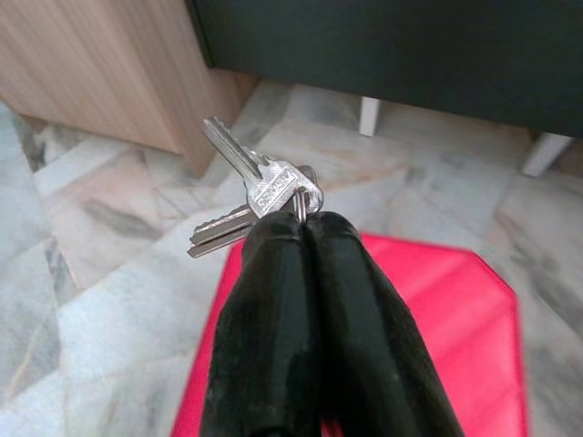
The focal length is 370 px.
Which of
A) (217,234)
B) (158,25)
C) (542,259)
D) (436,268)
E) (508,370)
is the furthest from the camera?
(542,259)

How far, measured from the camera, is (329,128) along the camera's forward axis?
1003 millimetres

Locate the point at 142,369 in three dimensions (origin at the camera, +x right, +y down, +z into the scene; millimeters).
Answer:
(-300, 309, 735)

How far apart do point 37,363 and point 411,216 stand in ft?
2.841

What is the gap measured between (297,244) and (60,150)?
120.4 cm

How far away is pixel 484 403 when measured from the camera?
0.869ft

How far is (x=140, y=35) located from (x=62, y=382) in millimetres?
691

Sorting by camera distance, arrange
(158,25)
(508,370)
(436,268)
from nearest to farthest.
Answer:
(508,370) → (436,268) → (158,25)

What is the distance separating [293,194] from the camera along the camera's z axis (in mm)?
110

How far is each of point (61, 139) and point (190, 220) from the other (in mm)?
528

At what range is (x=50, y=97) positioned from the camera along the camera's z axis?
882mm

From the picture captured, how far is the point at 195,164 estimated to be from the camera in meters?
0.908

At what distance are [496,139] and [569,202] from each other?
0.221 m

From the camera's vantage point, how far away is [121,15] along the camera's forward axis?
1.939ft

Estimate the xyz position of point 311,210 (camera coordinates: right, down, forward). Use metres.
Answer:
(0.006, -0.001, 0.109)

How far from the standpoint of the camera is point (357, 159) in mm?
940

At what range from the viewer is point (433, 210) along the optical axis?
84.7cm

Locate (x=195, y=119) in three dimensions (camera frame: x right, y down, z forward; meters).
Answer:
(-0.224, -0.225, 0.856)

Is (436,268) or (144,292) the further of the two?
(144,292)

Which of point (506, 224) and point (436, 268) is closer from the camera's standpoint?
point (436, 268)

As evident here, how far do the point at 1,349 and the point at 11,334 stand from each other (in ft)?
0.103

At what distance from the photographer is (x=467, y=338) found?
28.9 centimetres

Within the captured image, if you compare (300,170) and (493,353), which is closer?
(300,170)
